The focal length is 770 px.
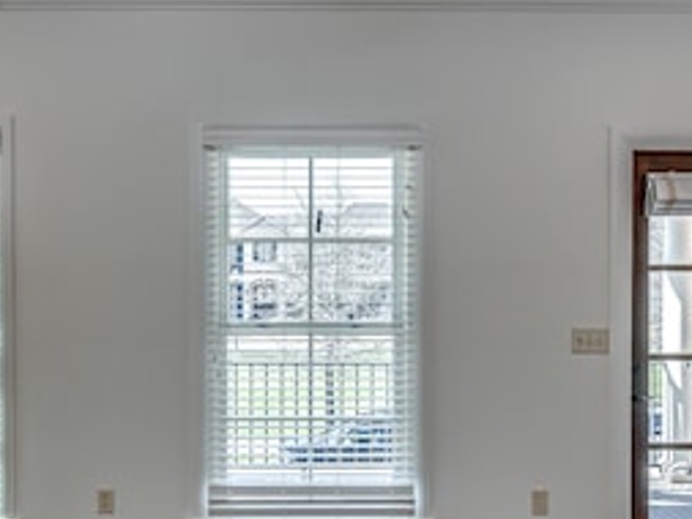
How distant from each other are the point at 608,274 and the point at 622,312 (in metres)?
0.18

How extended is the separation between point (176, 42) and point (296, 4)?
1.88ft

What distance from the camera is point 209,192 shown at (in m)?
3.44

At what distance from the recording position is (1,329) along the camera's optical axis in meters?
3.34

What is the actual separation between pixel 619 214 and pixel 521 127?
60 centimetres

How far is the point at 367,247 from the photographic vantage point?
11.5 feet

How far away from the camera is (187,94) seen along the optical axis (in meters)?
3.44

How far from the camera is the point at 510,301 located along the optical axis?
356 centimetres

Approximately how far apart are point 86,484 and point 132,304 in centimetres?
85

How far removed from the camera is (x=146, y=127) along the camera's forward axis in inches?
135

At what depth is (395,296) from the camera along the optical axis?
3532 millimetres

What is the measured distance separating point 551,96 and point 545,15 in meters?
0.37

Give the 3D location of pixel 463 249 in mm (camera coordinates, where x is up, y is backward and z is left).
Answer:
(42, -3541, -520)

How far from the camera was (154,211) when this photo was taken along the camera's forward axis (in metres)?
3.43

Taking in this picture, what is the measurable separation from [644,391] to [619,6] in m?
1.76

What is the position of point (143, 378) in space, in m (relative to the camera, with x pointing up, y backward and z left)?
(-0.54, -3.42, 0.93)

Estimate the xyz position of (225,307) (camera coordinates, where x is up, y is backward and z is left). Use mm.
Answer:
(-221, -3477, 565)

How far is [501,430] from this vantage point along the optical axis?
3554 millimetres
